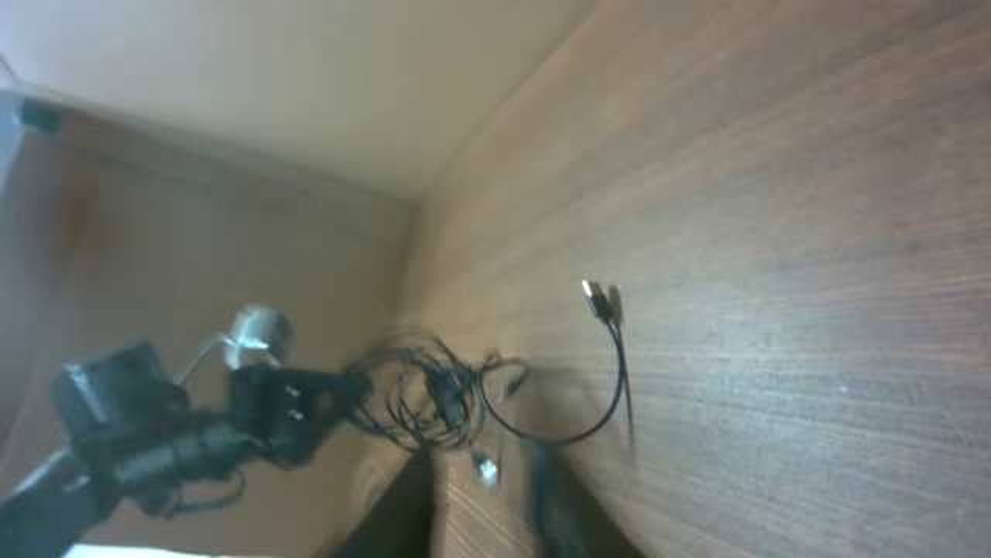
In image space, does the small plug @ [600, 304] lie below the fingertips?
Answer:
No.
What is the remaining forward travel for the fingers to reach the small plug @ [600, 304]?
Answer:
Around 27.3 centimeters.
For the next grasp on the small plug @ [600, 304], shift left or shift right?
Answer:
Right.
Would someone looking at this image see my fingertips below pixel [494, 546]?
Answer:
No.
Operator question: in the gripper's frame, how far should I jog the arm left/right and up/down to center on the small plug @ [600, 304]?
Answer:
Right: 8.3 centimeters, down: 10.9 centimeters.
